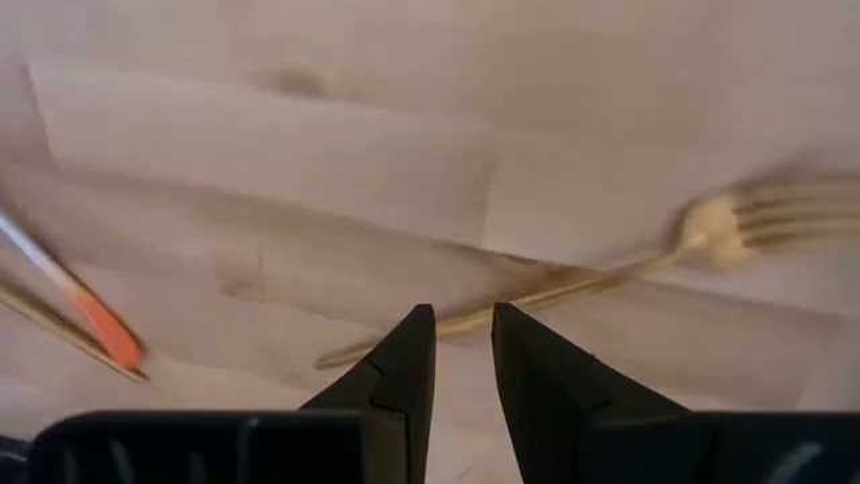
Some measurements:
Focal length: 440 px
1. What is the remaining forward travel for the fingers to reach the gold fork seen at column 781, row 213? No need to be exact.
Close to 33 millimetres.
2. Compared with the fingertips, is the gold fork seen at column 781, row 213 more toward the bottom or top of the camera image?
The gold fork seen at column 781, row 213 is nearer the top of the camera image than the fingertips.
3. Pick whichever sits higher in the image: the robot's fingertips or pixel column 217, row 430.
In the image, the robot's fingertips appear higher than pixel column 217, row 430.
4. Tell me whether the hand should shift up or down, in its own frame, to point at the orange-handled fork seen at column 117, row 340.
In the gripper frame, pointing straight at the orange-handled fork seen at column 117, row 340 requires the gripper to move down.
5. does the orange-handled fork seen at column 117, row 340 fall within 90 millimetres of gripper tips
No
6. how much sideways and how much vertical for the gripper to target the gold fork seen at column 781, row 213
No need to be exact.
99 millimetres right and 18 millimetres up, then it's aligned.
